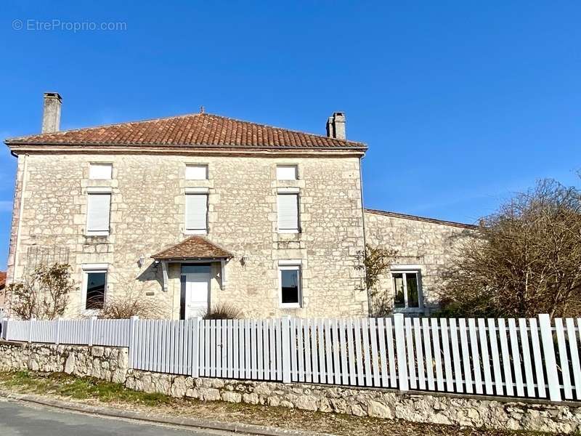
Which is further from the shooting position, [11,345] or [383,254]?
[383,254]

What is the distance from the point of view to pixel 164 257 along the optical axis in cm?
1146

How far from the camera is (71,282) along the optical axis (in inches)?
462

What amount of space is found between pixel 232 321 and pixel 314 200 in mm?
6957

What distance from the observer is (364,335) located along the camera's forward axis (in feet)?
19.3

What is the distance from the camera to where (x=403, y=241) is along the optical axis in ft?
44.9

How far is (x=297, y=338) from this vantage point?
621 cm

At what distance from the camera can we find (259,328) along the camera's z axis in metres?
6.50

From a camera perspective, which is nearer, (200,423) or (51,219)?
(200,423)

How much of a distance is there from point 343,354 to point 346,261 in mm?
6738

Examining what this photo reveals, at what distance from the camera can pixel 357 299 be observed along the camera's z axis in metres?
12.3

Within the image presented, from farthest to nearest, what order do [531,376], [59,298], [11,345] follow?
1. [59,298]
2. [11,345]
3. [531,376]

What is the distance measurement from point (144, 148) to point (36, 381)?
732cm

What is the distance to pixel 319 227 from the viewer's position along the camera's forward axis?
12.8 meters

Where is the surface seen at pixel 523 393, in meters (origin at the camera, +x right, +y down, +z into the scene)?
(2.95, 2.22, 4.97)

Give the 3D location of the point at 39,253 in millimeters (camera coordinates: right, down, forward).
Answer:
(-7563, 1062, 11844)

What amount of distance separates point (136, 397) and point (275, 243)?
6.61 metres

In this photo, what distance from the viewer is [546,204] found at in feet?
32.5

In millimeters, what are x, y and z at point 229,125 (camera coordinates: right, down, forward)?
(-2332, -3560, 15109)

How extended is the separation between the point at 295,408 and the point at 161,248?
25.5ft

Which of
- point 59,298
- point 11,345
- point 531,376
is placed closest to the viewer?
point 531,376

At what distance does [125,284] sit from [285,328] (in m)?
7.40

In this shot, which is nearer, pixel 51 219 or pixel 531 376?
pixel 531 376
